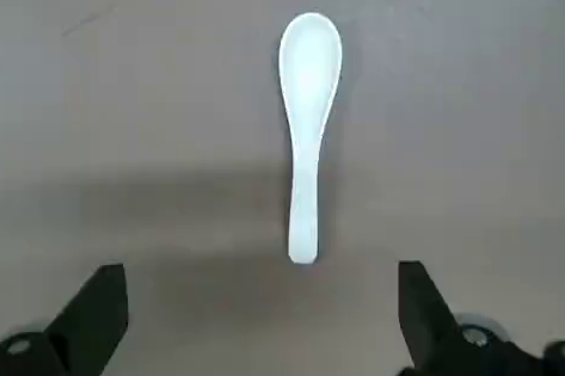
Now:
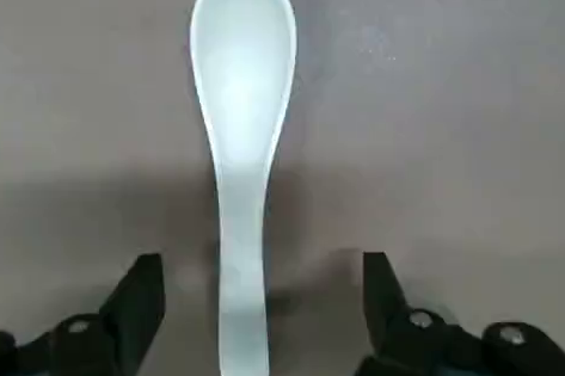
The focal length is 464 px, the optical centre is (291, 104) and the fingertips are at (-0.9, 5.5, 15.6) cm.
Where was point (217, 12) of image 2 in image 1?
[295, 44]
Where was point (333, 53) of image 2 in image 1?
[365, 68]
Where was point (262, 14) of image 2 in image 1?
[322, 46]
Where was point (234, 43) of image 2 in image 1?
[304, 66]
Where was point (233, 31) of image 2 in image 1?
[304, 57]
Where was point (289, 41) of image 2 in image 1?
[337, 64]
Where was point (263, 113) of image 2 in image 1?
[319, 106]
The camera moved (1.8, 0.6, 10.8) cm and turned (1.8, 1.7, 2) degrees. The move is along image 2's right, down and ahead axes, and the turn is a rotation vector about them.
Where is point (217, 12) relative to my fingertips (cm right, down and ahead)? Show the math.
Match in image 1: (295, 44)
Lens distortion: small
With the camera's turn undone = (295, 44) rotated by (-1.8, -1.7, -2) degrees = (279, 59)
Shift in x = 279 - 217 = 62 px
Pixels from centre = 279 - 291 = -12 px
Depth = (focal length * move right - pixels from centre * move ahead) / shift = (464 * 1.8 - (-12) * 10.8) / 62 = (835.2 - (-129.6)) / 62 = 964.8 / 62 = 15.6 cm
Right of the camera = (x - centre x) * depth / focal length = (217 - 291) * 15.6 / 464 = -2.5 cm
Down from the camera = (y - centre y) * depth / focal length = (12 - 104) * 15.6 / 464 = -3.1 cm
From the fingertips = (right, down, depth) - fingertips = (-2.5, -3.1, 15.6) - (-0.9, 5.5, 15.6) = (-1.6, -8.6, 0.0) cm
Between the fingers? no
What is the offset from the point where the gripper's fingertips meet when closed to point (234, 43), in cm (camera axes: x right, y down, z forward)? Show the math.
Match in image 1: (304, 66)
Lens distortion: small
With the camera's turn undone = (304, 66) rotated by (-1.8, -1.7, -2) degrees = (289, 80)
Shift in x = 289 - 234 = 55 px
Pixels from centre = 289 - 291 = -2 px
Depth = (focal length * move right - pixels from centre * move ahead) / shift = (464 * 1.8 - (-2) * 10.8) / 55 = (835.2 - (-21.6)) / 55 = 856.8 / 55 = 15.6 cm
Right of the camera = (x - centre x) * depth / focal length = (234 - 291) * 15.6 / 464 = -1.9 cm
Down from the camera = (y - centre y) * depth / focal length = (43 - 104) * 15.6 / 464 = -2.1 cm
From the fingertips = (right, down, depth) - fingertips = (-1.9, -2.1, 15.6) - (-0.9, 5.5, 15.6) = (-1.0, -7.6, 0.0) cm
Between the fingers? no
